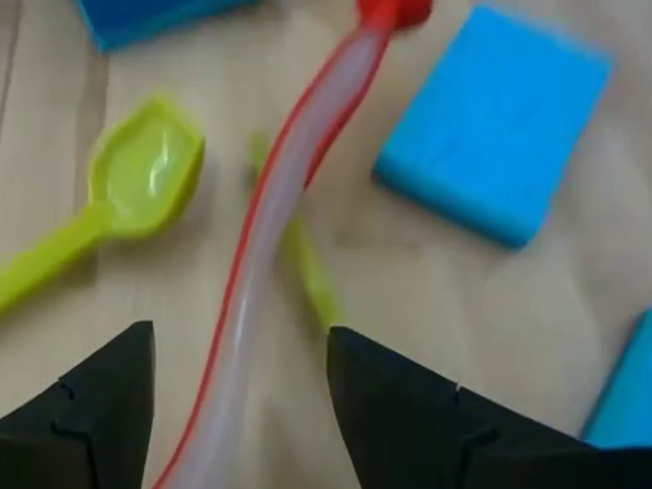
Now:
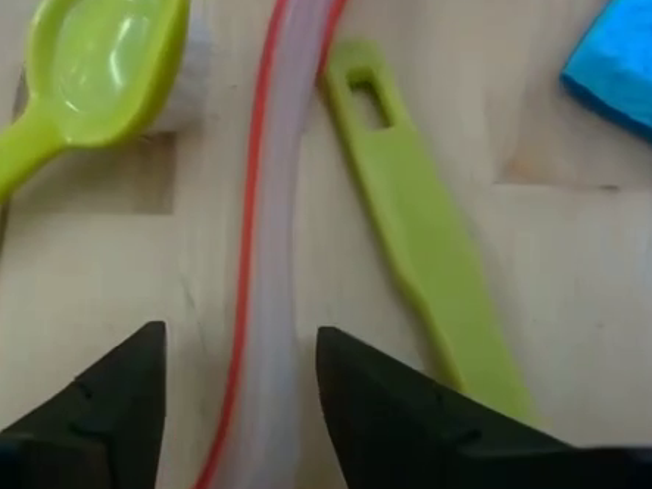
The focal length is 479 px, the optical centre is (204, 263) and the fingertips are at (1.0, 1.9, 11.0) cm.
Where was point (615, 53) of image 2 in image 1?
[399, 156]
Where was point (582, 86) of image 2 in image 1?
[386, 177]
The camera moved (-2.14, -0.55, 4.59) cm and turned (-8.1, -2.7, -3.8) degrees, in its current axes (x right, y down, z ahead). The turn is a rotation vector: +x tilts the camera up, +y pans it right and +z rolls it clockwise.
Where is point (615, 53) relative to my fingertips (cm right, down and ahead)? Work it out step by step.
Same point in image 1: (399, 156)
Lens distortion: small
Corrected for the turn = (399, 156) rotated by (8.1, 2.7, 3.8) degrees = (444, 94)
Disparity in x = 444 - 615 = -171 px
Pixels from centre = 444 - 204 = 240 px
Depth = (focal length * move right - pixels from centre * move ahead) / disparity = (479 * (-2.14) - 240 * 4.59) / (-171) = (-1025.06 - 1101.6) / (-171) = -2126.66 / (-171) = 12.4 cm
Right of the camera ≈ 10.8 cm
Down from the camera ≈ -5.5 cm
From the fingertips = (right, down, depth) - fingertips = (10.8, -5.5, 12.4) - (1.0, 1.9, 11.0) = (9.8, -7.4, 1.4) cm
Would the fingertips close on that exact spot? no
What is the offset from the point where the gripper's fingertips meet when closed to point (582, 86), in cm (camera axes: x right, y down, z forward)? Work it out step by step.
Same point in image 1: (386, 177)
Lens distortion: small
Corrected for the turn = (386, 177) rotated by (8.1, 2.7, 3.8) degrees = (427, 116)
Disparity in x = 427 - 582 = -155 px
Pixels from centre = 427 - 204 = 223 px
Depth = (focal length * move right - pixels from centre * move ahead) / disparity = (479 * (-2.14) - 223 * 4.59) / (-155) = (-1025.06 - 1023.57) / (-155) = -2048.63 / (-155) = 13.2 cm
Right of the camera ≈ 10.6 cm
Down from the camera ≈ -5.0 cm
From the fingertips = (right, down, depth) - fingertips = (10.6, -5.0, 13.2) - (1.0, 1.9, 11.0) = (9.6, -6.9, 2.2) cm
Would the fingertips close on that exact spot? no
